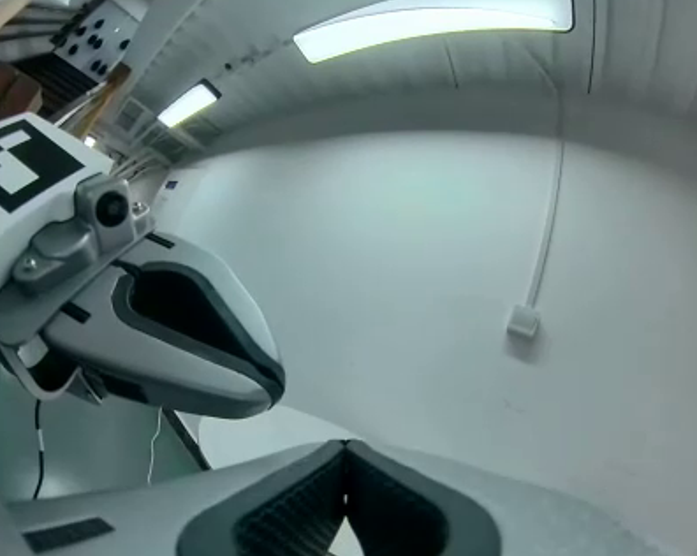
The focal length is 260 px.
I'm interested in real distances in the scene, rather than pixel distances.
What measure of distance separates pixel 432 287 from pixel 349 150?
3.458 ft

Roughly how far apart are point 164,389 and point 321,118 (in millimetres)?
2240

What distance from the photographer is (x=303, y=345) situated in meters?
1.181

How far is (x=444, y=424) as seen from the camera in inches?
30.67

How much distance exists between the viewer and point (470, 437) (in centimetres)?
72.3

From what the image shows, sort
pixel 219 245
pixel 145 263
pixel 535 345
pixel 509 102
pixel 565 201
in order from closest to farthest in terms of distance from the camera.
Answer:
1. pixel 145 263
2. pixel 535 345
3. pixel 565 201
4. pixel 509 102
5. pixel 219 245

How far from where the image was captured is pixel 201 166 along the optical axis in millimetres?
2846

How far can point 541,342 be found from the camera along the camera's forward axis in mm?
743

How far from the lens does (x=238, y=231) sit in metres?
1.832

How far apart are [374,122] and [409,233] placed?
921mm

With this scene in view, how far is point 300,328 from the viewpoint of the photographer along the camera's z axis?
1.231 metres

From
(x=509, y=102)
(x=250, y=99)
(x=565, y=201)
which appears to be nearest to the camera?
(x=565, y=201)

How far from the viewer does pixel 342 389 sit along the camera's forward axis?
1.005m

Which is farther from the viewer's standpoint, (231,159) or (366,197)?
(231,159)

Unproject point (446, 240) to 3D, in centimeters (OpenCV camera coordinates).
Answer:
(39.4, -15.9, 104.8)

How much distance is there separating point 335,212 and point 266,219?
55.7 centimetres

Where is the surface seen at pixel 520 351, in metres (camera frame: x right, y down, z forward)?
(0.569, 0.227, 0.765)

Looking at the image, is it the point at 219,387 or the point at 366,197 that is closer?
the point at 219,387

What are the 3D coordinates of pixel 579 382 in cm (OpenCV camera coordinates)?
(73.2, 30.4, 63.7)

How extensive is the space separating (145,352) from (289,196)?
1.728 meters

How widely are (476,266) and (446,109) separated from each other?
99.5 centimetres

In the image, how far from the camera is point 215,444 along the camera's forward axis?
1.507ft

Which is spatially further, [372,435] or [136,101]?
[136,101]
